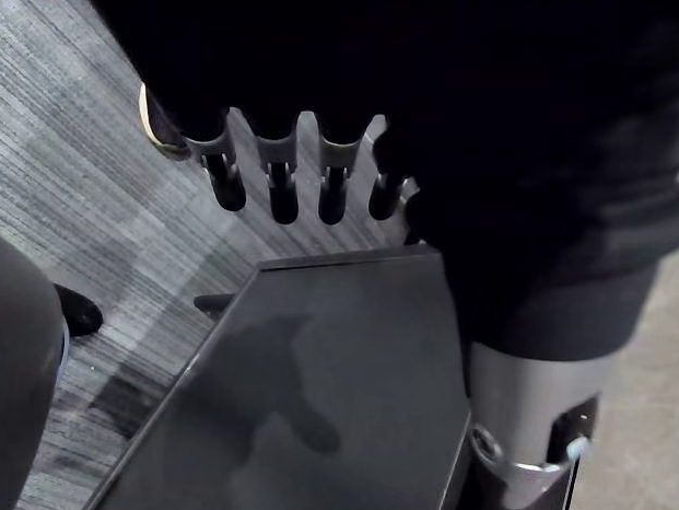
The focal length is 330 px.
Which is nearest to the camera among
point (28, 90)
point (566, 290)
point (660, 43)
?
point (660, 43)

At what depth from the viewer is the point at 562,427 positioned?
9.5 cm

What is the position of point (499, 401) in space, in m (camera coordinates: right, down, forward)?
(0.048, 0.044, 0.097)

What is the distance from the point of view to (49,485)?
1.659ft

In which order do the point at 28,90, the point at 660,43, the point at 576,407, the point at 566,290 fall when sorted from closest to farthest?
the point at 660,43, the point at 566,290, the point at 576,407, the point at 28,90

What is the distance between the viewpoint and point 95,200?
22.10 inches

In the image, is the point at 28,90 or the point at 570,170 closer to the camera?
the point at 570,170

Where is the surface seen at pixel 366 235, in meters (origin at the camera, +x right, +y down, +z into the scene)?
(0.076, -0.054, 0.909)

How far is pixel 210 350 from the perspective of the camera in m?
0.37

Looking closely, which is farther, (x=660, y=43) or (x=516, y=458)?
(x=516, y=458)

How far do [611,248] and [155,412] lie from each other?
1.422 ft

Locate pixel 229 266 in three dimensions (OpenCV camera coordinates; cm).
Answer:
(-23.2, 2.4, 69.8)

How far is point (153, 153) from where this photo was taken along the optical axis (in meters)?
0.62

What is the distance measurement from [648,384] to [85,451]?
733 millimetres

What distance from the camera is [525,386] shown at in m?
0.09

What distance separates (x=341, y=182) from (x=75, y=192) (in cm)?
58.5

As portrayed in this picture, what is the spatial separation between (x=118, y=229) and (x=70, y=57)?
27.8cm

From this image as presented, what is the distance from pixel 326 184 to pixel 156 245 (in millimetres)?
567

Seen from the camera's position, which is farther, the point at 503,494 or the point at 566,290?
the point at 503,494

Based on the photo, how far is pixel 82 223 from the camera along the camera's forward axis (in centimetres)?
55.0

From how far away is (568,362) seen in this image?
0.08m

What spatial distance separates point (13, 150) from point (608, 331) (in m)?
0.71

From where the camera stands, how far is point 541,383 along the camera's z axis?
8.6 cm
